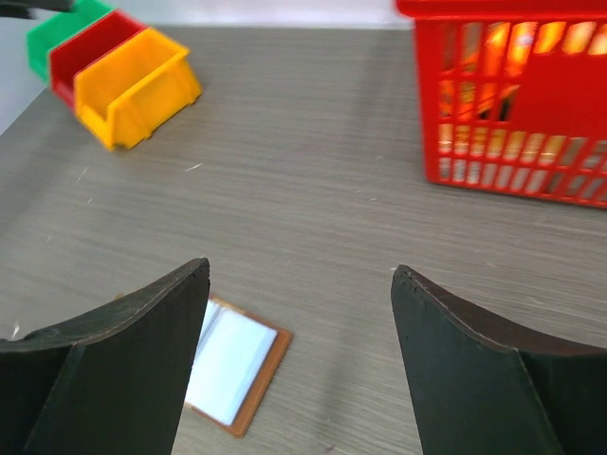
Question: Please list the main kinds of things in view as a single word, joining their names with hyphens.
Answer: basket-bins-gripper-surface

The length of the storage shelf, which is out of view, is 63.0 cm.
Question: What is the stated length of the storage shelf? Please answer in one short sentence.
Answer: The stated length of the storage shelf is 63.0 cm.

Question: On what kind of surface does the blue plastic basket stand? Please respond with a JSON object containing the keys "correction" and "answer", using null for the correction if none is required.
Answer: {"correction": "The plastic basket is red, not blue.", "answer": "It stands on a grey surface with a wood-grain pattern."}

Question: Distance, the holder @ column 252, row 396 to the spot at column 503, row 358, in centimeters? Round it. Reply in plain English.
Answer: The vector from the holder @ column 252, row 396 to the spot at column 503, row 358 has a length of 31 centimeters.

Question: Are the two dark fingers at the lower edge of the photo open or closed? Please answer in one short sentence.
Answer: The two dark fingers are open.

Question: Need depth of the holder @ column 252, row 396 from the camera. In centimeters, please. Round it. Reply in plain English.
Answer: The distance from the camera to the holder @ column 252, row 396 is 34 centimeters.

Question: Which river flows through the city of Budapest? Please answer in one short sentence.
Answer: The Danube flows through Budapest.

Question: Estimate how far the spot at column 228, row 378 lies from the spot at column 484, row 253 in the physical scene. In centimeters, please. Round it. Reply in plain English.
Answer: Between the spot at column 484, row 253 and the spot at column 228, row 378, the distance is 28 centimeters.

